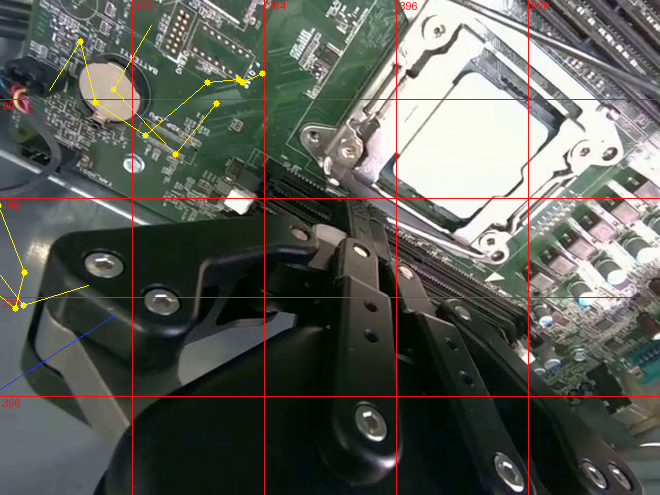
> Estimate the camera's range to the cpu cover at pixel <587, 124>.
14.2 cm
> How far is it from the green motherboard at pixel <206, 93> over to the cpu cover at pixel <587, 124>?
13.3 cm
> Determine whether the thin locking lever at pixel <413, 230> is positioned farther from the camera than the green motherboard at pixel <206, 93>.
yes
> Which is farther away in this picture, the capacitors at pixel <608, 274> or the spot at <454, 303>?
the capacitors at pixel <608, 274>
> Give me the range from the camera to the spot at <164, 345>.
6.7 cm
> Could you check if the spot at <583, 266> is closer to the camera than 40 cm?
yes
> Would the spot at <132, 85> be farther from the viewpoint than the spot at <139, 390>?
yes
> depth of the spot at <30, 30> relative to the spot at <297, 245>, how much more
2.4 cm
